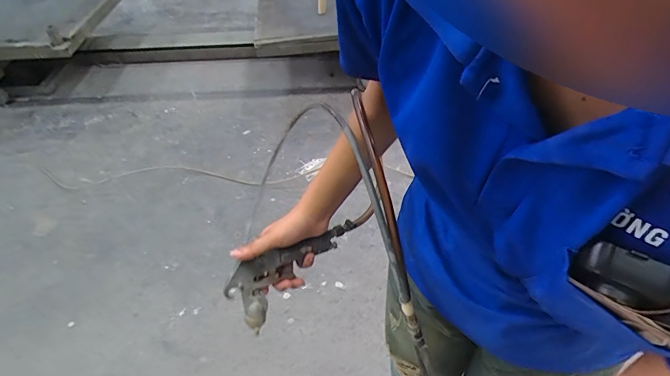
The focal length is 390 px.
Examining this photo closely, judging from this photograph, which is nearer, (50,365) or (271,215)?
(50,365)

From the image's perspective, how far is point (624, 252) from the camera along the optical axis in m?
0.219

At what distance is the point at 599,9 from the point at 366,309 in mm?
1294

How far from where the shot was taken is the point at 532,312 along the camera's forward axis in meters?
0.382

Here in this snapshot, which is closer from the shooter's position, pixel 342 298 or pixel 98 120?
pixel 342 298

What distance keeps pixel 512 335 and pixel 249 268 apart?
1.063 feet

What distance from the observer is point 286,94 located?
2533 millimetres

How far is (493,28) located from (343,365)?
1.219 meters

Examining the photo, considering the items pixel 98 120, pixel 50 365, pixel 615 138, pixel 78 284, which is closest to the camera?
pixel 615 138

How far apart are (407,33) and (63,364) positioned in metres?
1.412

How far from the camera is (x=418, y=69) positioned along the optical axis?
28.2cm

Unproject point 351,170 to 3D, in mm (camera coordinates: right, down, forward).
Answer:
(23, -24, 553)

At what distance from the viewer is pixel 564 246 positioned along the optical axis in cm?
23.7

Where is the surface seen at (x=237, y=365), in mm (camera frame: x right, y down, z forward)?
(-308, 562, 1234)

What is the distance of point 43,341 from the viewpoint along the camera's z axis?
3.979 ft

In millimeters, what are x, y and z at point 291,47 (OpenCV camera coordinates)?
(-248, -799, 2215)

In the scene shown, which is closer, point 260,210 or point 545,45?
point 545,45

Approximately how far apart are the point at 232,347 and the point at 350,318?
0.403 metres

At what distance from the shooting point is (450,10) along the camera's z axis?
21.4 cm

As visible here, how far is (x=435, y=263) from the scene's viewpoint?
439mm

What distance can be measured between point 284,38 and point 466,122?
2.238m

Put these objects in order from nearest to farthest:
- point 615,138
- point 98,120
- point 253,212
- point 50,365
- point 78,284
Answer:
point 615,138 < point 50,365 < point 78,284 < point 253,212 < point 98,120

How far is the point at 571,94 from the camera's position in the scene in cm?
22.1
